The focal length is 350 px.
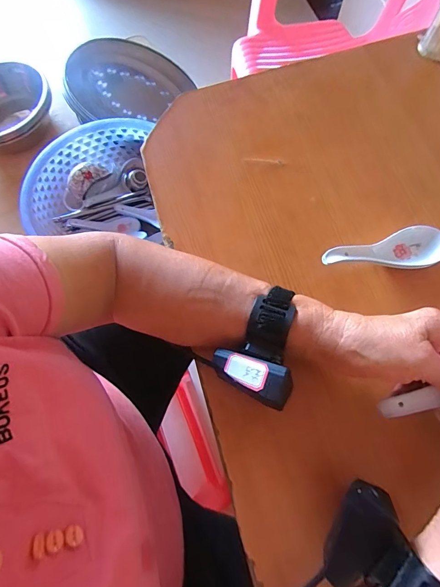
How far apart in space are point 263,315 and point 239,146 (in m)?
0.248

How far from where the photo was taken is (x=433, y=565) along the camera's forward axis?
25.0cm

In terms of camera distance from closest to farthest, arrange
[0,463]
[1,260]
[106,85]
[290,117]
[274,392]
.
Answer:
[0,463], [1,260], [274,392], [290,117], [106,85]

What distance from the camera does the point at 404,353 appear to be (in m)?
0.275

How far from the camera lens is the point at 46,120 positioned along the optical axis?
2.491 feet

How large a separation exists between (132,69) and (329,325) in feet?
2.375

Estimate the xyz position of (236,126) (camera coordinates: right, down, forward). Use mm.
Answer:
(22, -221, 451)

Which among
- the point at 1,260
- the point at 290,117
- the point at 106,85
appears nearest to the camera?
the point at 1,260

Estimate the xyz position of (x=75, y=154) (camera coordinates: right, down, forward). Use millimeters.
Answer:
(-277, -268, 648)

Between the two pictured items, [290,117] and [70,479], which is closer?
[70,479]

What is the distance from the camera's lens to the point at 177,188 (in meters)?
0.430

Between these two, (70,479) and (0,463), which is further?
(70,479)

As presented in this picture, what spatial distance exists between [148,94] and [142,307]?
1.926 ft

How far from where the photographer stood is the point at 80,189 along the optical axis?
62.7cm

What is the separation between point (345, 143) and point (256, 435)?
36.0cm

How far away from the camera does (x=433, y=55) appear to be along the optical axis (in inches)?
18.61

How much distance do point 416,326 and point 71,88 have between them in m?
0.754

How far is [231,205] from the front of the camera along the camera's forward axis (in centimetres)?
42.2

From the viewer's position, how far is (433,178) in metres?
0.421

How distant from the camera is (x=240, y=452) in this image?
0.346 metres

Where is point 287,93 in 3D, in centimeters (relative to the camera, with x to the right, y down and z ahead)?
(9.1, -27.2, 46.1)

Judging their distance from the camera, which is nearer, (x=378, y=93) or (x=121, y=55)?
(x=378, y=93)

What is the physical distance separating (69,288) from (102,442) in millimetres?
127
